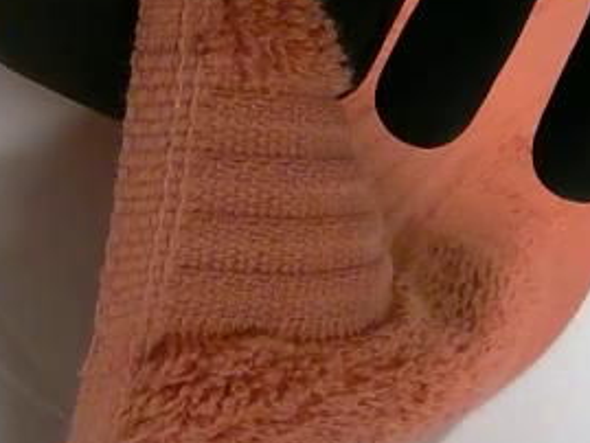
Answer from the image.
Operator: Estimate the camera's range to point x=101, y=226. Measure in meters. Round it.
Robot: 0.15 m
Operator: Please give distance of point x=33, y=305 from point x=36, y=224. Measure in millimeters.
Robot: 16 mm
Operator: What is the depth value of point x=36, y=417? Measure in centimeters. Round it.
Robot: 13 cm
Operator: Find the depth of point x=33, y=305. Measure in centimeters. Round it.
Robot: 14 cm
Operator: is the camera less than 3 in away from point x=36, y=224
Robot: no
